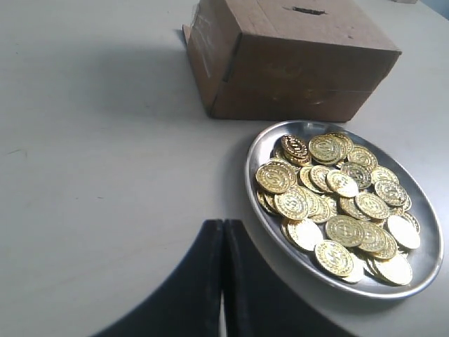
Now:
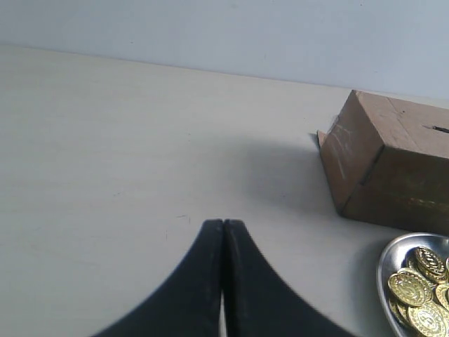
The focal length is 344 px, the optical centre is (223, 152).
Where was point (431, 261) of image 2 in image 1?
[296, 146]
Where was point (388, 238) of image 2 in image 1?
[256, 132]
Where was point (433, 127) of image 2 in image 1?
[293, 8]
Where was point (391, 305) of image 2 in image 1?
[259, 196]
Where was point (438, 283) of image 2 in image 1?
[302, 166]
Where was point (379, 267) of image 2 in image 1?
[247, 162]
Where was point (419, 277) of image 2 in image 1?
[285, 164]
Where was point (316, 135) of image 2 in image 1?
[181, 30]
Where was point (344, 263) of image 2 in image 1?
[215, 166]
